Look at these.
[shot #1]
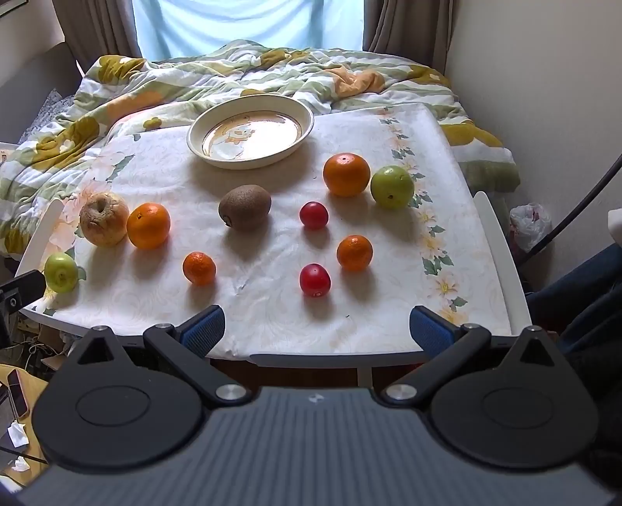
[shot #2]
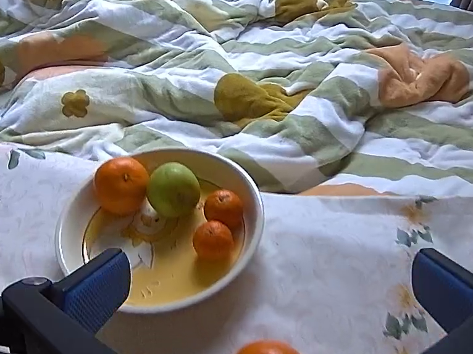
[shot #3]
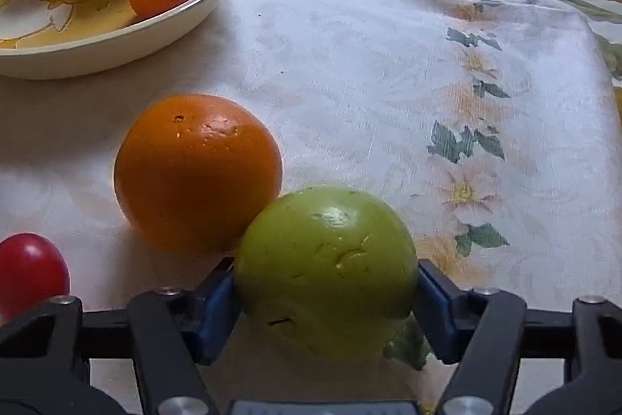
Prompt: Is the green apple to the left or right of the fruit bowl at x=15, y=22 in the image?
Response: right

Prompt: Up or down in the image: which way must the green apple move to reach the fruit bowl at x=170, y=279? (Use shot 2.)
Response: down

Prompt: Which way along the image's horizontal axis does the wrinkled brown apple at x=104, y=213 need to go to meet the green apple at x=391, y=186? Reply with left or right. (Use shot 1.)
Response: right

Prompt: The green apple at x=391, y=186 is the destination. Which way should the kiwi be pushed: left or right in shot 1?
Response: right

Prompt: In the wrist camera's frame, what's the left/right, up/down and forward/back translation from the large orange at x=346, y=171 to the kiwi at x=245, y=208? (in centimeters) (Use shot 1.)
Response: 11.2 to the left, then 4.6 down, then 2.7 back

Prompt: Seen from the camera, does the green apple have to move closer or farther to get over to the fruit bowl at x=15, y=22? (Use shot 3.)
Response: farther

